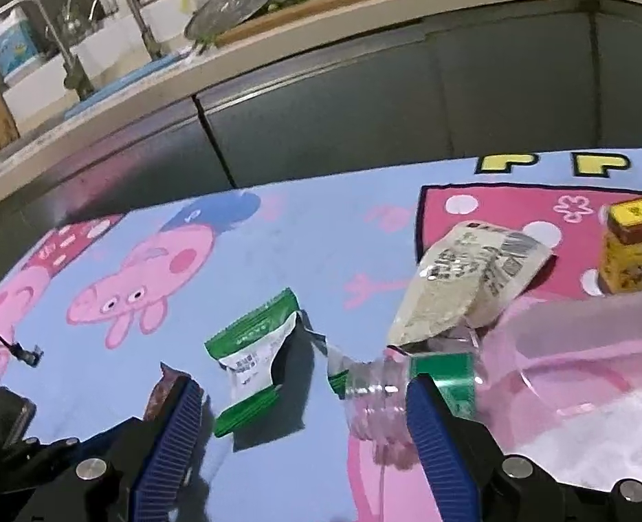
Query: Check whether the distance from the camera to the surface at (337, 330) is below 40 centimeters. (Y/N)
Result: Y
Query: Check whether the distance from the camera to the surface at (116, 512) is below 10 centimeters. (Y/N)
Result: Y
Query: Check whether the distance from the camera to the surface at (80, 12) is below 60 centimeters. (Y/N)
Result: N
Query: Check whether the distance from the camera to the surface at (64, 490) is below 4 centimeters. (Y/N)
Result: N
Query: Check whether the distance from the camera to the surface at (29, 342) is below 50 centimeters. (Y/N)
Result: Y
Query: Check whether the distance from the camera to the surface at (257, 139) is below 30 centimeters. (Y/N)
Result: N
